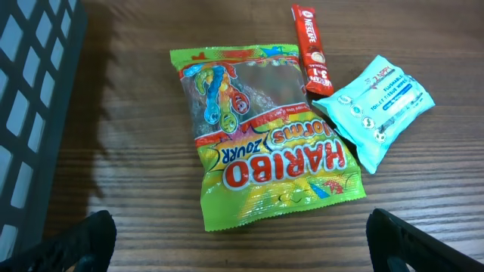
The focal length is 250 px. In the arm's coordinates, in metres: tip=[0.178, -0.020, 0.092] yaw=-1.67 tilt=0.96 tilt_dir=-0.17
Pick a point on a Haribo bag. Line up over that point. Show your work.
Haribo bag: pixel (281, 167)
Spot straight below the gripper: (226, 246)
Error right in the image ≈ 0.041 m
Error up in the image ≈ 0.056 m
Image right, in the arm's axes = (cos(yaw), sin(yaw)) = (cos(-1.67), sin(-1.67)) = (-0.099, -0.995)
Image up, in the arm's axes = (-sin(yaw), cos(yaw)) = (0.995, -0.099)
Move = error right × image right + error up × image up = 0.041 × (-0.099, -0.995) + 0.056 × (0.995, -0.099) = (0.052, -0.046) m
Goal = tip + move = (0.178, -0.020) + (0.052, -0.046) = (0.230, -0.066) m
Length of the move = √(0.052² + (-0.046)²) = 0.069 m
Already lined up (within 0.02 m)? 0.069 ≥ 0.02, so no
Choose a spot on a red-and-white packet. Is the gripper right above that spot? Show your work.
Red-and-white packet: pixel (320, 86)
Spot straight below the gripper: (226, 246)
Error right in the image ≈ 0.092 m
Error up in the image ≈ 0.156 m
Image right, in the arm's axes = (cos(yaw), sin(yaw)) = (cos(-1.67), sin(-1.67)) = (-0.099, -0.995)
Image up, in the arm's axes = (-sin(yaw), cos(yaw)) = (0.995, -0.099)
Move = error right × image right + error up × image up = 0.092 × (-0.099, -0.995) + 0.156 × (0.995, -0.099) = (0.146, -0.107) m
Goal = tip + move = (0.178, -0.020) + (0.146, -0.107) = (0.324, -0.127) m
Length of the move = √(0.146² + (-0.107)²) = 0.181 m
Lined up (within 0.02 m)? 0.181 ≥ 0.02, so no
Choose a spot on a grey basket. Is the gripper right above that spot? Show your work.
Grey basket: pixel (42, 23)
Spot straight below the gripper: (226, 246)
Error right in the image ≈ -0.153 m
Error up in the image ≈ 0.150 m
Image right, in the arm's axes = (cos(yaw), sin(yaw)) = (cos(-1.67), sin(-1.67)) = (-0.099, -0.995)
Image up, in the arm's axes = (-sin(yaw), cos(yaw)) = (0.995, -0.099)
Move = error right × image right + error up × image up = -0.153 × (-0.099, -0.995) + 0.150 × (0.995, -0.099) = (0.164, 0.137) m
Goal = tip + move = (0.178, -0.020) + (0.164, 0.137) = (0.342, 0.117) m
Length of the move = √(0.164² + 0.137²) = 0.214 m
Lined up (within 0.02 m)? 0.214 ≥ 0.02, so no
